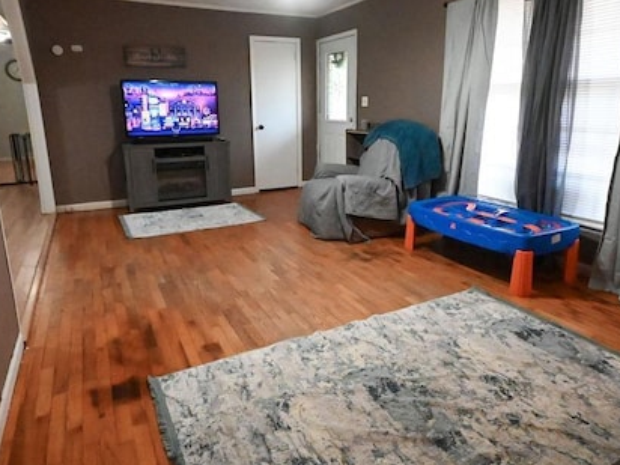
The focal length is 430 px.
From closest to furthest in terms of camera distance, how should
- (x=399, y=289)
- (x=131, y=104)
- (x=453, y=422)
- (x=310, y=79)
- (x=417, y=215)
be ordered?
(x=453, y=422) → (x=399, y=289) → (x=417, y=215) → (x=131, y=104) → (x=310, y=79)

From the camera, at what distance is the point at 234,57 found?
561 cm

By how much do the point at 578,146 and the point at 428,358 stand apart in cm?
204

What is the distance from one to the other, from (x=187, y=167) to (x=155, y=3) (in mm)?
1996

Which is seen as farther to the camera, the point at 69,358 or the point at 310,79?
the point at 310,79

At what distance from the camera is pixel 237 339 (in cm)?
239

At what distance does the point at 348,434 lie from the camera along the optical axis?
1692 mm

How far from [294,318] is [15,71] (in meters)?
8.36

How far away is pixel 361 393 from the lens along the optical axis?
1924 millimetres

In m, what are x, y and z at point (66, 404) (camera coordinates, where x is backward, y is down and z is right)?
(-1.91, 0.74, -1.05)

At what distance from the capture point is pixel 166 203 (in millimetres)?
5172

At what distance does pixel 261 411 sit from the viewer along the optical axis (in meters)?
1.82

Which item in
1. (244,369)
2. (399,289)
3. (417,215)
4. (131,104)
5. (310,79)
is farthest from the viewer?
(310,79)

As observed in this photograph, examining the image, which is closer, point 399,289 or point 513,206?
point 399,289

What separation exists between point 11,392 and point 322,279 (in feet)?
6.25

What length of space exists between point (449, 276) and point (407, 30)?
2706 mm

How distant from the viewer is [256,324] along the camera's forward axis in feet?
8.35

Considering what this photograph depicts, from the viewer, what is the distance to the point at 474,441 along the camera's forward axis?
1.64m

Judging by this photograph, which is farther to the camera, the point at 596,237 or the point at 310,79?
the point at 310,79

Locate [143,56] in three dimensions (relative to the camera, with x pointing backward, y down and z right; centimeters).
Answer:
(-511, -213, -201)

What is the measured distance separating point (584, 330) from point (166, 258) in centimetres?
302

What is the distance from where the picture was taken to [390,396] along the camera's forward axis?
1.90 m

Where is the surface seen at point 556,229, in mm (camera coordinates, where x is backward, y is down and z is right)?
(-2883, -26, 1662)
